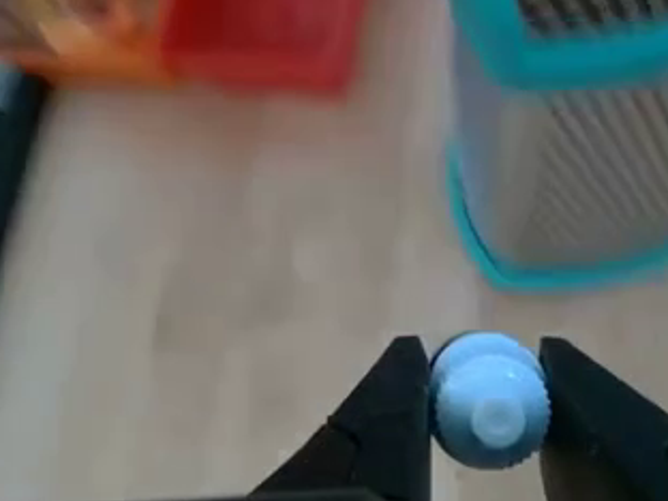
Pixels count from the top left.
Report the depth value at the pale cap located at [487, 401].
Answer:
Close to 8.4 centimetres.
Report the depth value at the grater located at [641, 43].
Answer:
Close to 19.4 centimetres.
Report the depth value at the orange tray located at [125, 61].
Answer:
Close to 41.6 centimetres.
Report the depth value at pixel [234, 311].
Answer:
Close to 41.1 centimetres.
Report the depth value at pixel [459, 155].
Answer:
Close to 36.1 centimetres.
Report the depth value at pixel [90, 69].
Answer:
Close to 43.7 centimetres.
